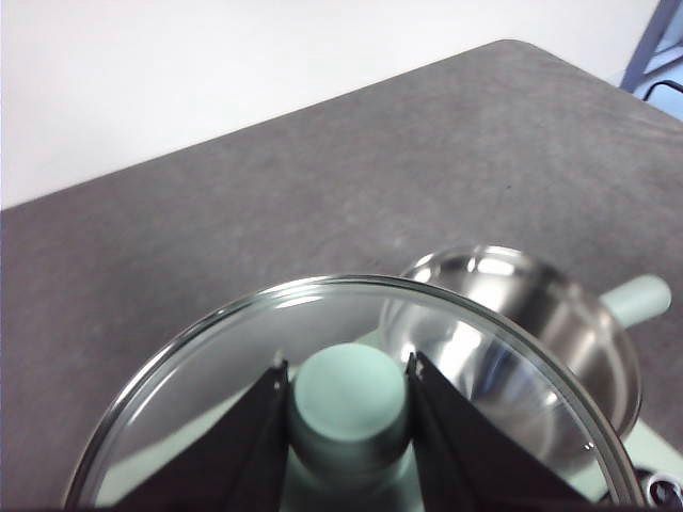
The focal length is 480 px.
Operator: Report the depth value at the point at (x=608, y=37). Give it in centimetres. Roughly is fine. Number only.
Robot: 117
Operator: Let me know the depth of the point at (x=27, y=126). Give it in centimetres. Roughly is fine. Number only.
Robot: 48
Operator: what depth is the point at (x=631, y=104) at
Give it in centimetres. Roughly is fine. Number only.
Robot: 79
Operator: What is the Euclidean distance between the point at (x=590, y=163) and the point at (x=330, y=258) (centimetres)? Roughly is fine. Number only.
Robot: 41
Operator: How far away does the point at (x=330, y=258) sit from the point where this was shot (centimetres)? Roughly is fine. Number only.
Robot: 52
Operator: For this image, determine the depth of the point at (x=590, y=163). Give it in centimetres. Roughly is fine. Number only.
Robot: 67
